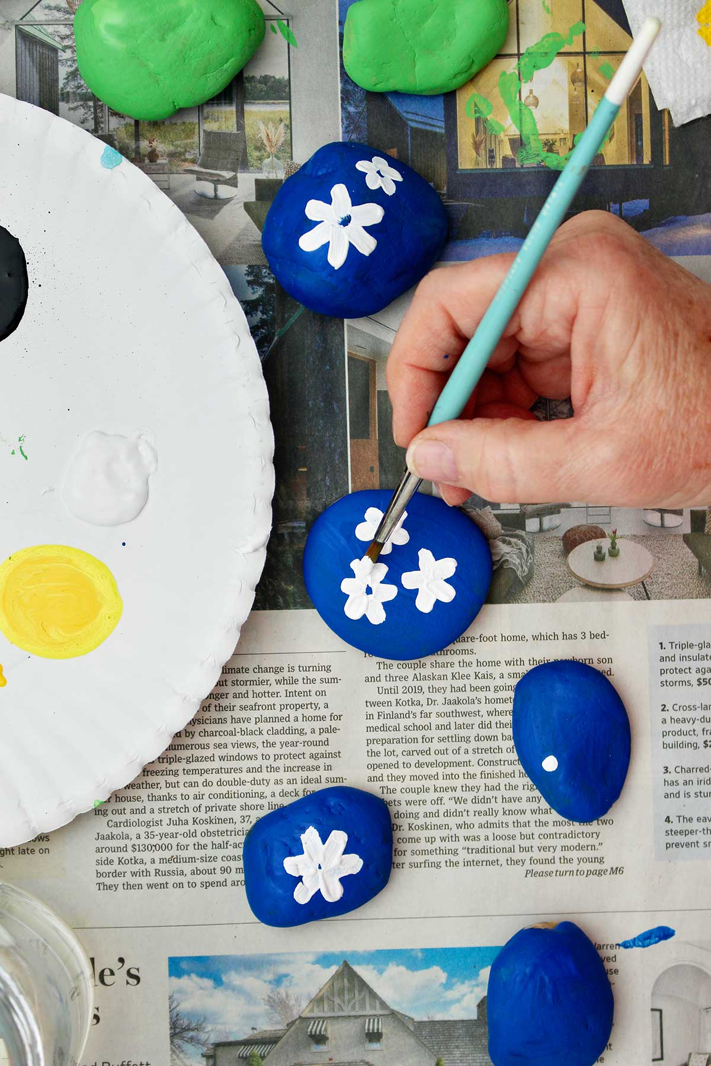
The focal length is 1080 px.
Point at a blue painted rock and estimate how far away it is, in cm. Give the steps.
Pixel: (400, 579)
Endpoints: (304, 559), (487, 590)
Span in pixels = sqrt((487 - 304)^2 + (590 - 559)^2) = 186 px
Physical span: about 6.1 cm
Depth = focal length * physical span / span in pixels = 1080 * 6.1 / 186 = 35.4 cm
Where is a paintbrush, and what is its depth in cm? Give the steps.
Pixel: (524, 266)
Endpoints: (370, 555), (656, 18)
Span in pixels = sqrt((656 - 370)^2 + (555 - 18)^2) = 608 px
Physical span: about 16.1 cm
Depth = focal length * physical span / span in pixels = 1080 * 16.1 / 608 = 28.6 cm
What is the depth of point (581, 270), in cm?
31.1
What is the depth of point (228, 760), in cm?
36.5
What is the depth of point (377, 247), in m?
0.344
